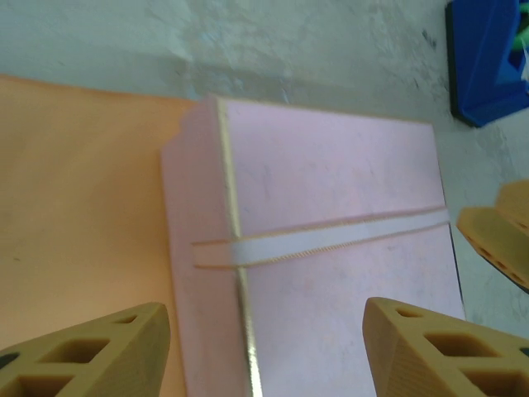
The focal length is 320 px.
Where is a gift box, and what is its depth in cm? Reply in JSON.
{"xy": [306, 212], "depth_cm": 12.9}
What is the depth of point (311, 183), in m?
0.133
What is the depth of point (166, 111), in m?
0.174
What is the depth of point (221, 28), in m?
0.201
